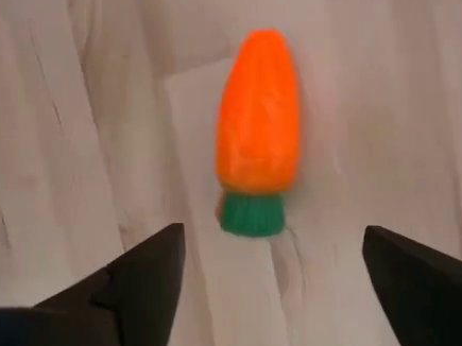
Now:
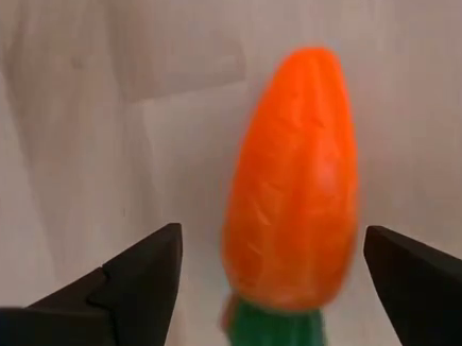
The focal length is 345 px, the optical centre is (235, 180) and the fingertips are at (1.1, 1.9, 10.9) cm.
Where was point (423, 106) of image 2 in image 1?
[355, 64]
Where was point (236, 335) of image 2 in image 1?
[223, 217]
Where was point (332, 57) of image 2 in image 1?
[279, 37]
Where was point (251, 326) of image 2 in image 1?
[233, 207]
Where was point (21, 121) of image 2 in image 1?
[93, 100]
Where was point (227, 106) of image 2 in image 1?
[221, 76]
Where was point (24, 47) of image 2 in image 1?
[93, 47]
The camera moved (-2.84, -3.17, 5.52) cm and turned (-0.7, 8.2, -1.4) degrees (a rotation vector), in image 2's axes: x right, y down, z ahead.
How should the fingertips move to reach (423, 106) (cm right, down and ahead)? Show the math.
In image 1: (355, 64)
Lens distortion: small
With the camera's turn undone = (355, 64) rotated by (0.7, -8.2, 1.4) degrees = (305, 66)
Parallax in x = 305 - 423 = -118 px
Pixels from centre = 305 - 235 = 70 px
Depth = (focal length × move right - pixels from centre × move ahead) / parallax = (345 × (-2.84) - 70 × 5.52) / (-118) = (-979.8 - 386.4) / (-118) = -1366.2 / (-118) = 11.6 cm
Right of the camera = (x - centre x) × depth / focal length = (423 - 235) × 11.6 / 345 = 6.3 cm
Down from the camera = (y - centre y) × depth / focal length = (106 - 180) × 11.6 / 345 = -2.5 cm
Offset = (right, down, depth) - fingertips = (6.3, -2.5, 11.6) - (1.1, 1.9, 10.9) = (5.2, -4.4, 0.7) cm
Between the fingers? no
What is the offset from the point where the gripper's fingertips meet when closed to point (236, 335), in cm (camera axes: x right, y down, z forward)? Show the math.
In image 1: (223, 217)
Lens distortion: small
With the camera's turn undone = (223, 217) rotated by (0.7, -8.2, 1.4) degrees = (172, 212)
Parallax in y = 212 - 335 = -123 px
Pixels from centre = 212 - 180 = 32 px
Depth = (focal length × move down - pixels from centre × move ahead) / parallax = (345 × (-3.17) - 32 × 5.52) / (-123) = (-1093.65 - 176.64) / (-123) = -1270.29 / (-123) = 10.3 cm
Right of the camera = (x - centre x) × depth / focal length = (236 - 235) × 10.3 / 345 = 0.0 cm
Down from the camera = (y - centre y) × depth / focal length = (335 - 180) × 10.3 / 345 = 4.6 cm
Offset = (right, down, depth) - fingertips = (0.0, 4.6, 10.3) - (1.1, 1.9, 10.9) = (-1.1, 2.7, -0.6) cm
Between the fingers? no
